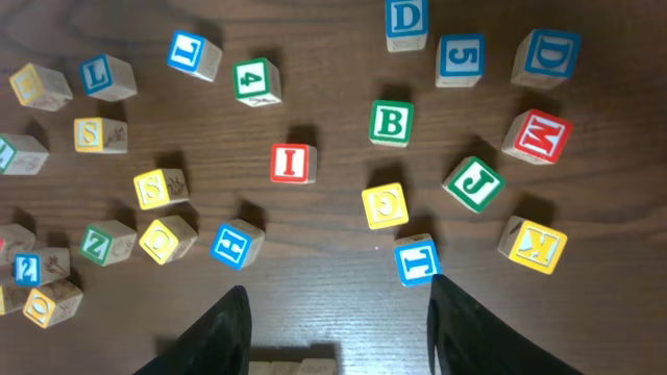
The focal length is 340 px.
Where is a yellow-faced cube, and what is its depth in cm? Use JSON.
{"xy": [386, 207], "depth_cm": 25.5}
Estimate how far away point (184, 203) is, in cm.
32.1
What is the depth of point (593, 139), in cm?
25.3
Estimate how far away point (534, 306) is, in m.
0.264
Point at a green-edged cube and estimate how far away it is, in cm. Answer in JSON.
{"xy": [473, 182], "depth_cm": 24.2}
